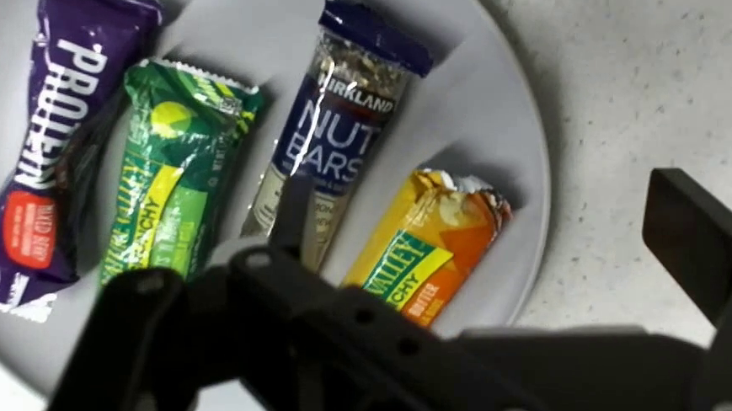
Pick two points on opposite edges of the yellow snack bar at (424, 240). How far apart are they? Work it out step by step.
Physical size ≈ 4.2 cm
Edge pixels: (384, 215), (471, 270)
Size in the image = √((471 − 384)² + (270 − 215)²) = 103 px
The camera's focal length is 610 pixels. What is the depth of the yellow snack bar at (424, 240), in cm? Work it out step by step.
Depth = focal length × physical size ÷ size in the image = 610 × 4.2 ÷ 103 = 24.9 cm
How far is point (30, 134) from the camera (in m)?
0.224
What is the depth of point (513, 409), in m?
0.070
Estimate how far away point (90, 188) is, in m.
0.264
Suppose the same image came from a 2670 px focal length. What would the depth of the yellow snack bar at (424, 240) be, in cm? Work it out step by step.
Depth = focal length × physical size ÷ size in the image = 2670 × 4.2 ÷ 103 = 108.9 cm
